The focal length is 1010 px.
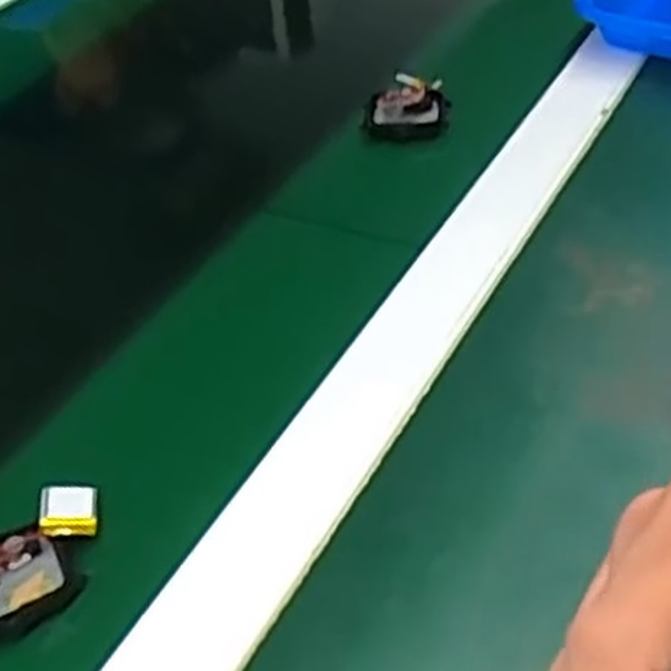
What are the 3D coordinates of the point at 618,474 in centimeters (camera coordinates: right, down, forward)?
(10.4, 5.1, 36.4)

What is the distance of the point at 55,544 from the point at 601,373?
0.215 metres

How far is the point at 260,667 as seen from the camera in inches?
12.80

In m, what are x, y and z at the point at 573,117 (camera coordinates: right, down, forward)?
(0.133, -0.121, 0.550)

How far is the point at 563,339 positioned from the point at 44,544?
0.214 metres

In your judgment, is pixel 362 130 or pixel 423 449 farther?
pixel 362 130

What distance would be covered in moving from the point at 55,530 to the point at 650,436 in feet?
0.714

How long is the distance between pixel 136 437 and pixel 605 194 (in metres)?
0.246

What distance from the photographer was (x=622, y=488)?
0.359m

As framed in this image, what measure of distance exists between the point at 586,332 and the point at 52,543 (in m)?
0.223

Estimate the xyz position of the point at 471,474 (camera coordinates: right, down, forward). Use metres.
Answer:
(0.050, 0.051, 0.370)

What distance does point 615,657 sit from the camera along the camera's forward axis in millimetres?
191

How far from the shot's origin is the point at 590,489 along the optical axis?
0.359m

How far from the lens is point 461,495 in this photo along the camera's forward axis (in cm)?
36.4

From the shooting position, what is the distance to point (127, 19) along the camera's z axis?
1292mm

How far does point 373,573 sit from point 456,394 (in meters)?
0.082

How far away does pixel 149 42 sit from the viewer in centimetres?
137.2

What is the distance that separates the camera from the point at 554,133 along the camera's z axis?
54.7 cm

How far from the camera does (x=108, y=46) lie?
4.353ft
